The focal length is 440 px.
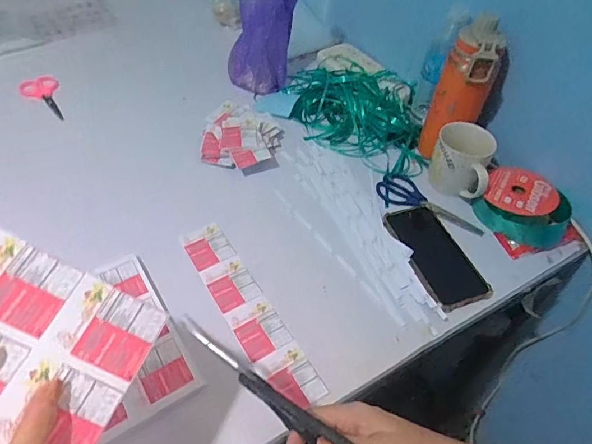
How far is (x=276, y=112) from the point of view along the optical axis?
0.827 m

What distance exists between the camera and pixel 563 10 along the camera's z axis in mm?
502

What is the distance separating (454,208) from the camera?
0.705 metres

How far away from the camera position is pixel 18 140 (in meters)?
0.739

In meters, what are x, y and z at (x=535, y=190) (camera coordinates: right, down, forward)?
(0.361, -0.047, 0.658)

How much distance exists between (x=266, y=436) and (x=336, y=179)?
0.399 metres

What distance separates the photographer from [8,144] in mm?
732

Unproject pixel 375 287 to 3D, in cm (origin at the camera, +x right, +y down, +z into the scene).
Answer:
(10.6, 8.7, 57.9)

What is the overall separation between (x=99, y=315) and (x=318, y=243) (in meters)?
0.347

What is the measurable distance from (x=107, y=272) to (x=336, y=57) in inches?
25.34

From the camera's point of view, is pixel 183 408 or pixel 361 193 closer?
pixel 183 408

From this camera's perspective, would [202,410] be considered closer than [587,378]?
Yes

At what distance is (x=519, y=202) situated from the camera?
2.080 feet

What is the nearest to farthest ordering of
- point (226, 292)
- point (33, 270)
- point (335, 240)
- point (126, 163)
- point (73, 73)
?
1. point (33, 270)
2. point (226, 292)
3. point (335, 240)
4. point (126, 163)
5. point (73, 73)

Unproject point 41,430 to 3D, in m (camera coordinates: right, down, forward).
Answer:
(-0.168, 0.138, 0.288)

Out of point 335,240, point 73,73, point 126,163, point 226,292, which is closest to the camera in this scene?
point 226,292

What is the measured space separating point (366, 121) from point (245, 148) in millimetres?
230

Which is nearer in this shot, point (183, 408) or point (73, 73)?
point (183, 408)

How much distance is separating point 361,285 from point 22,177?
1.802 feet

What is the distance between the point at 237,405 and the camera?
1.555ft

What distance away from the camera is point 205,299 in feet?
1.827

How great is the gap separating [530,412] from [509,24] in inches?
28.48

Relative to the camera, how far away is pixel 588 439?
79.9 centimetres
